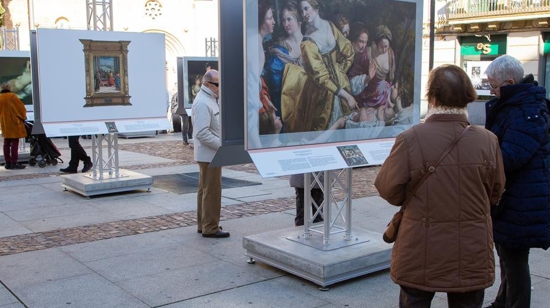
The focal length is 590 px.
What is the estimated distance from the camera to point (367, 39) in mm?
5553

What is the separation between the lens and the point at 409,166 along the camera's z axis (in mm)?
2940

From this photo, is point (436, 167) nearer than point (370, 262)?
Yes

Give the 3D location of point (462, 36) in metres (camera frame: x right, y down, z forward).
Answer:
(8.25, -5.18, 25.79)

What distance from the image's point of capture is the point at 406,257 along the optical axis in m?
3.00

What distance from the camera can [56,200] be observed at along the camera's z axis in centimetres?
929

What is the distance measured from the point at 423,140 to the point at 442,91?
289 mm

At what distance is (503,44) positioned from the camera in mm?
24183

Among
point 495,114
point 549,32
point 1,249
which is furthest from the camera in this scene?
point 549,32

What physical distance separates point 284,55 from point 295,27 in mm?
268

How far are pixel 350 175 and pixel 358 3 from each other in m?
1.61

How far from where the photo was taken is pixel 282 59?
16.4 ft

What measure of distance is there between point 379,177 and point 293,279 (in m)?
2.57

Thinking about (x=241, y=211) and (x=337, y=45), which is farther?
(x=241, y=211)

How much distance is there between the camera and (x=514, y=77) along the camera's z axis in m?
3.93

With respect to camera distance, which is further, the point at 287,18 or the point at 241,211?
the point at 241,211

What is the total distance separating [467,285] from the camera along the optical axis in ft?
9.66

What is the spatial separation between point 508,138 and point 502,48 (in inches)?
882

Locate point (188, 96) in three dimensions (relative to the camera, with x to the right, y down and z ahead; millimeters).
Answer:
(-2507, -1656, 17105)

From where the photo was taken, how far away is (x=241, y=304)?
478 centimetres

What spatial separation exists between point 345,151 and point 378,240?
3.39 feet

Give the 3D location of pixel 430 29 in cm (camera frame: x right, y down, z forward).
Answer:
(552, -441, 2076)

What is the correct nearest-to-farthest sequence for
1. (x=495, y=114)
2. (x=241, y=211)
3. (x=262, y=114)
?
(x=495, y=114), (x=262, y=114), (x=241, y=211)
